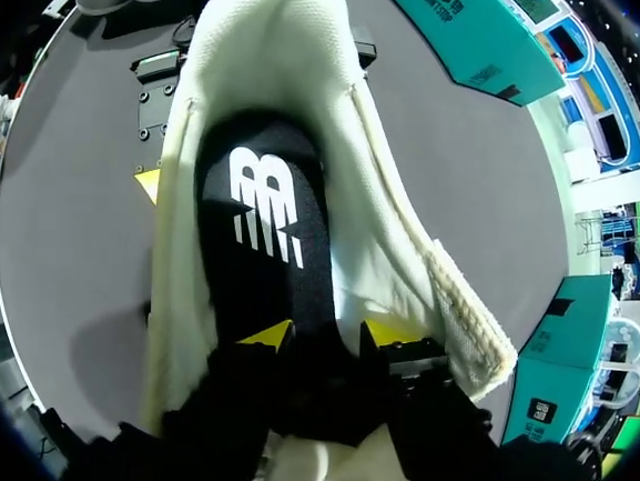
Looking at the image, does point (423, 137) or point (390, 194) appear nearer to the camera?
point (390, 194)

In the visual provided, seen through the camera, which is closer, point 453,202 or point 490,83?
point 453,202

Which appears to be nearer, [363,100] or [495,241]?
[363,100]

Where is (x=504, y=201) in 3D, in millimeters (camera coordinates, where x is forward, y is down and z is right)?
(226, -48, 231)

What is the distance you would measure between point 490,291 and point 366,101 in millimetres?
246

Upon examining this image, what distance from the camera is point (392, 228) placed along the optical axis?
7.0 cm

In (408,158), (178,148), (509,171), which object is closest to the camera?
(178,148)

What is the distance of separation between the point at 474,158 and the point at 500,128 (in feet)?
0.44

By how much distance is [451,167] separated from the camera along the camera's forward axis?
199mm

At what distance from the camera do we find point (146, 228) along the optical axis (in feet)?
0.40

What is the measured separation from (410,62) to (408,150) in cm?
13.6

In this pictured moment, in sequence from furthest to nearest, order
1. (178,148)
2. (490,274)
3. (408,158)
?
(490,274), (408,158), (178,148)

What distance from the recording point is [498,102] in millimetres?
263

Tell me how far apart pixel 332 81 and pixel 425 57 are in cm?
27.8

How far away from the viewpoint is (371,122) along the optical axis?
0.06 metres

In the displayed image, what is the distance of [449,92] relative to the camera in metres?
0.22

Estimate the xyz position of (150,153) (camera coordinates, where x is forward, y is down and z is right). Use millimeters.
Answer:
(79, -38, -75)

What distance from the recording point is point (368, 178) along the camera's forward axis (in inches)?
2.75

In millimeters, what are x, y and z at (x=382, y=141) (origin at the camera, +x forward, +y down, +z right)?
(64, -29, 18)

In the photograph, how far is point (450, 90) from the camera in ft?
0.72

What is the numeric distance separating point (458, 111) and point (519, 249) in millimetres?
197

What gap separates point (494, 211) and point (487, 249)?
49 millimetres

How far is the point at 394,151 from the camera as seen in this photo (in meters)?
0.18
